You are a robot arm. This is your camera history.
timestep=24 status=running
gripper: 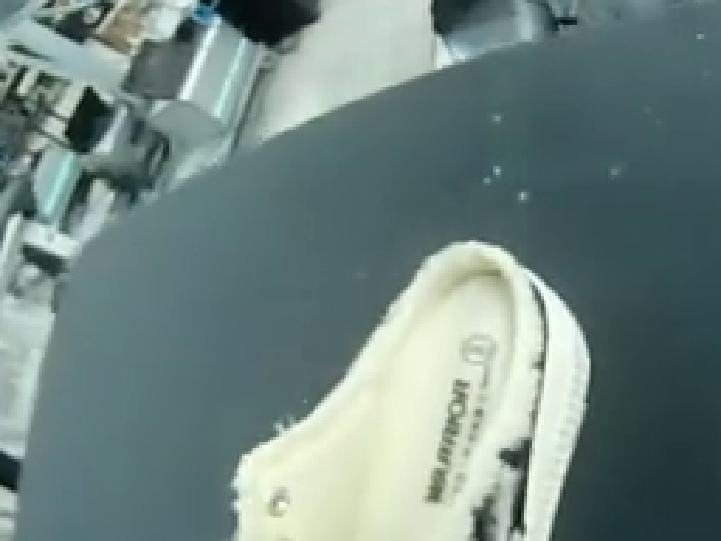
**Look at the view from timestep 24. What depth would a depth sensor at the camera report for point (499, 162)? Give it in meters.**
approximately 0.310 meters

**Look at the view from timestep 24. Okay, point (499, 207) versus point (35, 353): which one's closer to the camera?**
point (499, 207)

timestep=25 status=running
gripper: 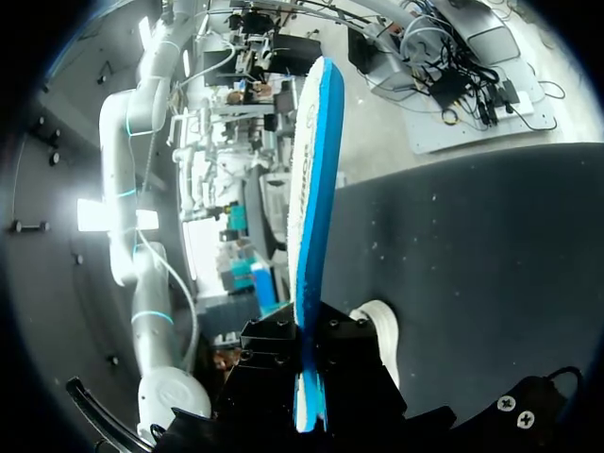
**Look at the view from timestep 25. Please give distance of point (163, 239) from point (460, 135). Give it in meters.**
approximately 5.601 meters

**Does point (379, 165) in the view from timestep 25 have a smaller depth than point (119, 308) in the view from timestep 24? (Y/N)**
N

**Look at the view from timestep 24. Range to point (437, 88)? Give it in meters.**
approximately 0.369 meters

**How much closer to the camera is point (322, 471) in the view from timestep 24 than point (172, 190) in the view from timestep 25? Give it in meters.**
3.923 meters

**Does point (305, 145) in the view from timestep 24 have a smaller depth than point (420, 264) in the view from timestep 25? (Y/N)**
N

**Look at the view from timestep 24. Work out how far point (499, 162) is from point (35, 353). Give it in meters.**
approximately 2.830 meters

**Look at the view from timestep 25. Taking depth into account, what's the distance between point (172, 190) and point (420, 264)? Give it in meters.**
approximately 5.389 meters

